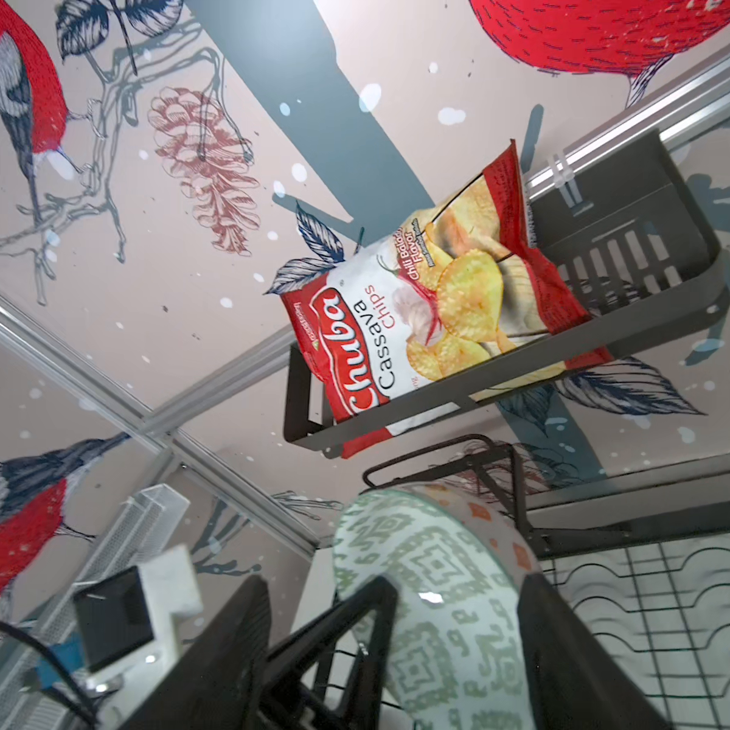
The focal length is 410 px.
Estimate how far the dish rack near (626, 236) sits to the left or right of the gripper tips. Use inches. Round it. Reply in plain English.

Compared with the fingertips, the dish rack near (626, 236) sits off to the side by 8 inches right.

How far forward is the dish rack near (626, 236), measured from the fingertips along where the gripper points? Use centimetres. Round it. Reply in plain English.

The along-axis distance from the fingertips to the dish rack near (626, 236) works out to 28 centimetres.

